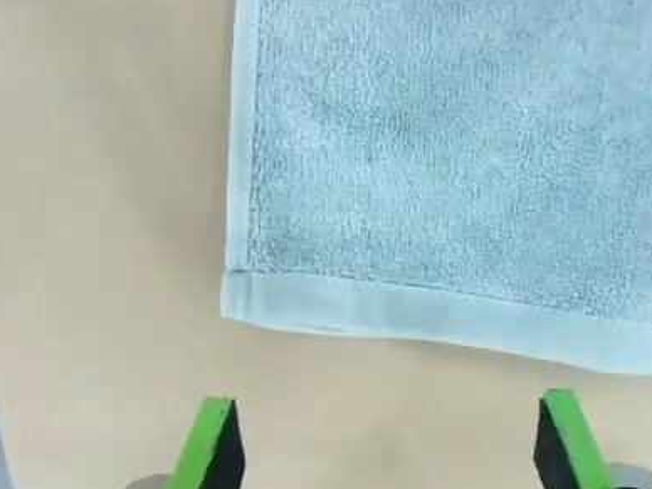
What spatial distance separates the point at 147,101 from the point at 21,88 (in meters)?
0.05

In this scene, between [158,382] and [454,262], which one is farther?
[158,382]

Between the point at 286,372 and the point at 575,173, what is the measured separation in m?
0.12

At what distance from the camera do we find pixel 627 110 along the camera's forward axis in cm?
18.0

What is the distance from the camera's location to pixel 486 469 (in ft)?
0.75

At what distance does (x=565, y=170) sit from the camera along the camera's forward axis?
0.618ft

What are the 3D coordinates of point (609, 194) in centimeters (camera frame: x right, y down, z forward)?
(9.5, -1.7, 18.9)

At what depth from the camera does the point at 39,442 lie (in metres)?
0.25

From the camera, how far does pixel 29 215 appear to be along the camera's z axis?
0.695 feet

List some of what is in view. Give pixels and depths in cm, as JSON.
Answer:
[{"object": "bench", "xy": [76, 257], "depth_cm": 21.5}, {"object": "grey-blue towel", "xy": [486, 88], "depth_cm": 18.3}]

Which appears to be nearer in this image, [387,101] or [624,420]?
[387,101]

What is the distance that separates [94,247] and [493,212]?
14.1 centimetres

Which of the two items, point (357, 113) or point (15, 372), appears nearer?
point (357, 113)

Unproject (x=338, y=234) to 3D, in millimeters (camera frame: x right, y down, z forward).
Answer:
(4, -3, 203)

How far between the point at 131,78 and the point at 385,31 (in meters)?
0.09

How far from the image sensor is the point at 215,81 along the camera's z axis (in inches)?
7.52

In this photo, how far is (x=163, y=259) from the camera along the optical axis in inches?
8.33

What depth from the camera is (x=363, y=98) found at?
18.8 centimetres
